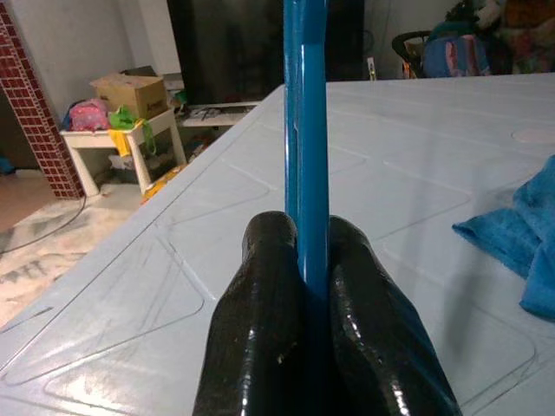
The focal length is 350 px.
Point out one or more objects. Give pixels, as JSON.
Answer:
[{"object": "hanger bar", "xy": [305, 130]}]

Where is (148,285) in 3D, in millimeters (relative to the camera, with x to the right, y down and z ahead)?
(-88, 53, 234)

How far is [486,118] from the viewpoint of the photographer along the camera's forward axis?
1.532 feet

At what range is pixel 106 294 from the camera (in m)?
0.230

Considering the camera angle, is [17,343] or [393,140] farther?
[393,140]

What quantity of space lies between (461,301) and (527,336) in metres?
0.033

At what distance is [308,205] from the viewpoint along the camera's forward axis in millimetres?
74

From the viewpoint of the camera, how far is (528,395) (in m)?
0.146

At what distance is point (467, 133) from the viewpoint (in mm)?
424

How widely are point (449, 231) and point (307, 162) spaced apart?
0.213 m

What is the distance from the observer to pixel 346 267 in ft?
0.225

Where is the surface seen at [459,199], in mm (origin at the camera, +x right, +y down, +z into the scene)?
(149, -5, 290)

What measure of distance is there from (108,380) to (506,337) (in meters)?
0.198

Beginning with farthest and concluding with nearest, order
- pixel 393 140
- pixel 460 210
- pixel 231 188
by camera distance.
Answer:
pixel 393 140
pixel 231 188
pixel 460 210

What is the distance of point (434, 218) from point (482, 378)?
0.445 feet

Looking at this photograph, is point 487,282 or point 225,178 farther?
point 225,178

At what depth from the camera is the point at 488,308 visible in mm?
189

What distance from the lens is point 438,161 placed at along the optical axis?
36.1 cm
